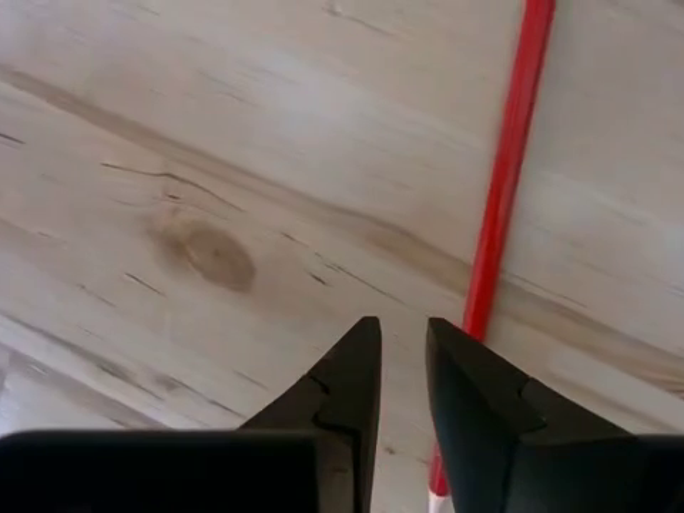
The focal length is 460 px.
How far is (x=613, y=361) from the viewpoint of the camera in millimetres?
131

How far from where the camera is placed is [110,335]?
0.17 meters

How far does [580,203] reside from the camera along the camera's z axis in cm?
12.5

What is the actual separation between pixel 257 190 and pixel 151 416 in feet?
0.30

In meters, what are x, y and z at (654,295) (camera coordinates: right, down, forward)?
(0.089, 0.011, 0.125)

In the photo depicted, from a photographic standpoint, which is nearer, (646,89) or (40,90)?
(646,89)

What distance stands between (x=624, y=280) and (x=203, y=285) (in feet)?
0.42

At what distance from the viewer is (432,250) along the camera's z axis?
136 millimetres

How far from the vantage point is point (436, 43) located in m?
0.13

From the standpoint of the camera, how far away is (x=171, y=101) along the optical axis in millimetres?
146

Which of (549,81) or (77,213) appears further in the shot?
(77,213)

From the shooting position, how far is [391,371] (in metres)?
0.15

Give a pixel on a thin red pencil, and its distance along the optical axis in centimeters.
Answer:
(505, 170), 12.7 centimeters

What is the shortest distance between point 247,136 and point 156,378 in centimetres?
9.0

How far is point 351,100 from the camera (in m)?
0.13

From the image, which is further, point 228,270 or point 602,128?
point 228,270

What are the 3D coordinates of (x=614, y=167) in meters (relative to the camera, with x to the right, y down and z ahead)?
(0.075, -0.024, 0.122)

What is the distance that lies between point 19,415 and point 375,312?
5.69 inches
